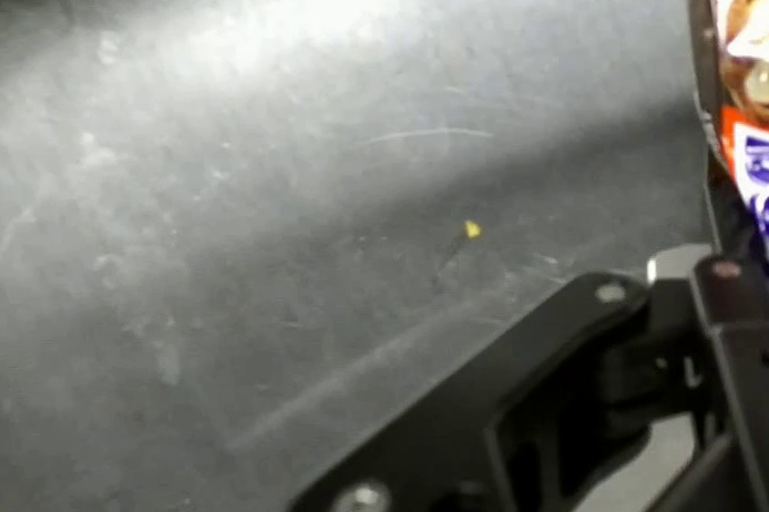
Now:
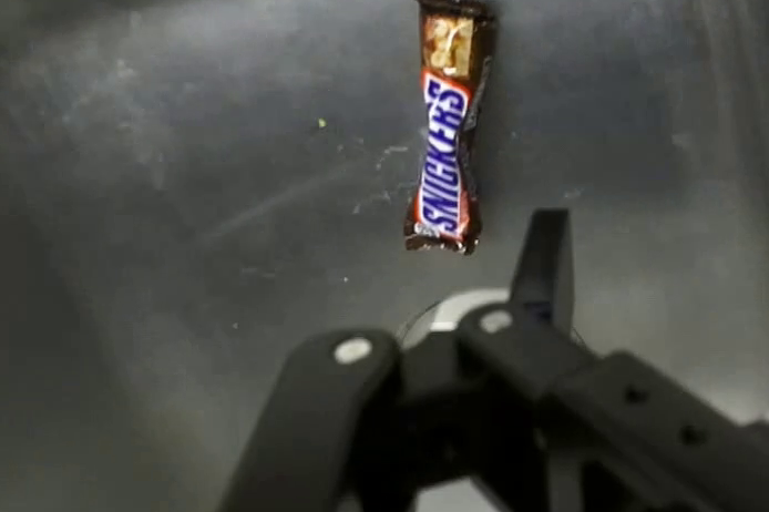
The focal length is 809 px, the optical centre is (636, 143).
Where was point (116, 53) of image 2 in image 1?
[79, 120]
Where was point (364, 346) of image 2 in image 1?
on the gripper
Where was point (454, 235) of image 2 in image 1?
out of view
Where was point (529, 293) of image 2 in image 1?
on the gripper
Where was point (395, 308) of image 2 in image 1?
out of view
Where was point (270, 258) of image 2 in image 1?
hidden
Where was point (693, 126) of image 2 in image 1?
out of view
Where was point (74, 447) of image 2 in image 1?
out of view
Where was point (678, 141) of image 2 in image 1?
out of view
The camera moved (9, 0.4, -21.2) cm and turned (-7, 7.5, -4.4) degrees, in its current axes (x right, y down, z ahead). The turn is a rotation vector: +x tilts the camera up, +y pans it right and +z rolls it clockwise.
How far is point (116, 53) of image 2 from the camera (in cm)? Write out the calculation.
Same point in image 1: (79, 120)
Lens distortion: small
With the camera's turn undone = (79, 120) rotated by (7, -7.5, 4.4) degrees = (-96, -41)
Shift in x = -96 - 116 = -212 px
Pixels from centre = -96 - 636 = -732 px
Depth = (focal length * move right - pixels from centre * move ahead) / shift = (809 * 9 - (-732) * (-21.2)) / (-212) = (7281 - 15518.4) / (-212) = -8237.4 / (-212) = 38.9 cm
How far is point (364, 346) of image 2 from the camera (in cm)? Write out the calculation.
Same point in image 1: it moves with the camera, so can't triangulate
Estimated depth ~ 10.8 cm
